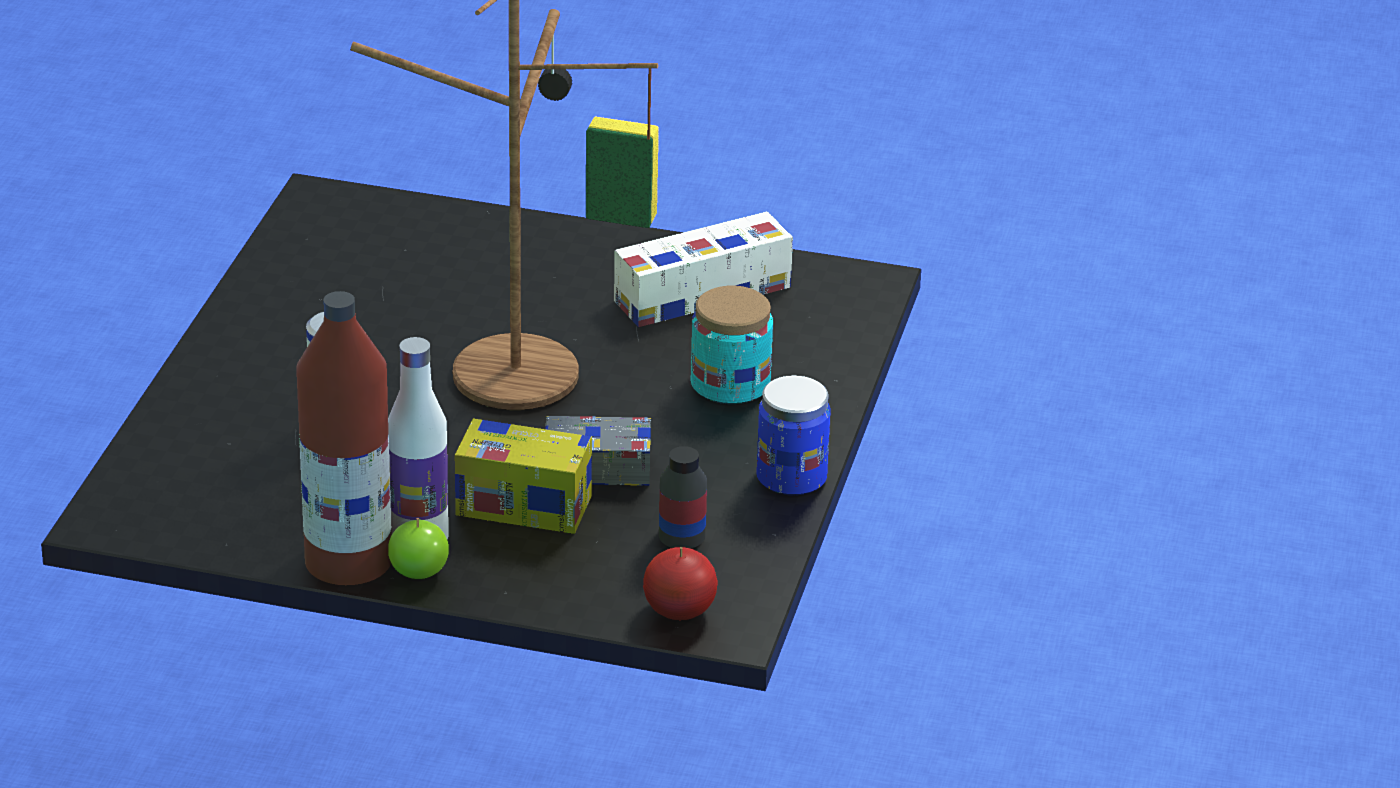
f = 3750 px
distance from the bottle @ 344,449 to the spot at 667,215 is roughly 230 cm
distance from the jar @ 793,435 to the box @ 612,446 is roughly 19 cm
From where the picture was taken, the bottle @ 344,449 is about 366 cm away.
